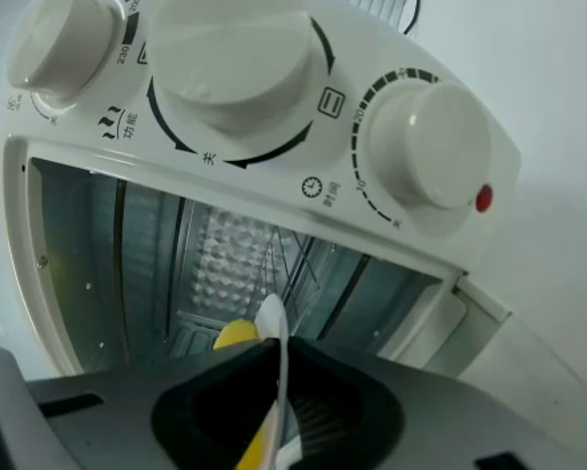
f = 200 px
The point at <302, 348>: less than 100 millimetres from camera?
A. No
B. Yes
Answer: B. Yes
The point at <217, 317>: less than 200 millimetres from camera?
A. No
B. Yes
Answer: A. No
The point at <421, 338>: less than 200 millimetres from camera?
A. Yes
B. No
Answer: A. Yes
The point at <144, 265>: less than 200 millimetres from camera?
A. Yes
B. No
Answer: B. No
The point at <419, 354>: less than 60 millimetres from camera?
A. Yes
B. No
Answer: B. No
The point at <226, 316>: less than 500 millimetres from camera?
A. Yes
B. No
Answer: A. Yes
